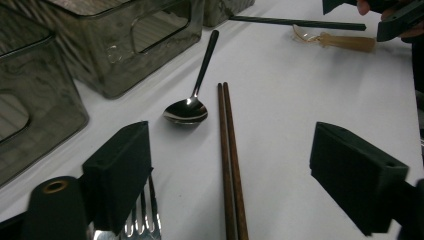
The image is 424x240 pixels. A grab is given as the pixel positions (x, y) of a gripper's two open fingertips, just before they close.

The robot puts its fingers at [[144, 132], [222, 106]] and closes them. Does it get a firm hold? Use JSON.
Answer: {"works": true}

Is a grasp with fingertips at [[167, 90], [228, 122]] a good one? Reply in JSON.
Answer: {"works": false, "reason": "slips"}

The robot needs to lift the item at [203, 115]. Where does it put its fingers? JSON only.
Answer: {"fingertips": [[138, 133], [223, 101]]}

